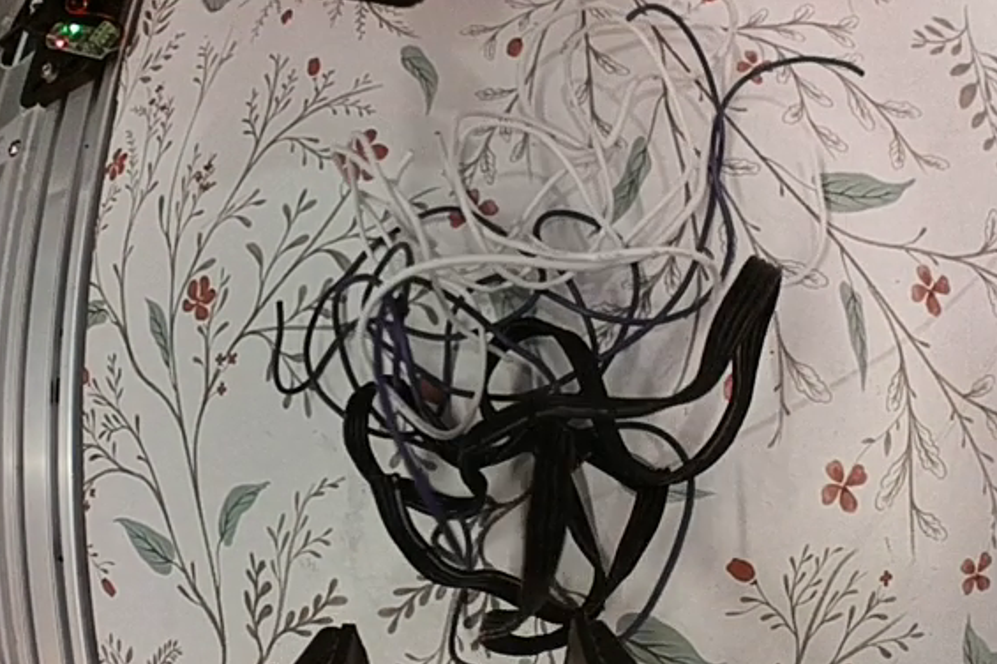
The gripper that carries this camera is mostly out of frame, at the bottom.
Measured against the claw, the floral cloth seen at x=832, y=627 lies right.
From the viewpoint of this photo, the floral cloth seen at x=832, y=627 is 0.128 meters away.
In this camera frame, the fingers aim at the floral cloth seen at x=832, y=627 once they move down.
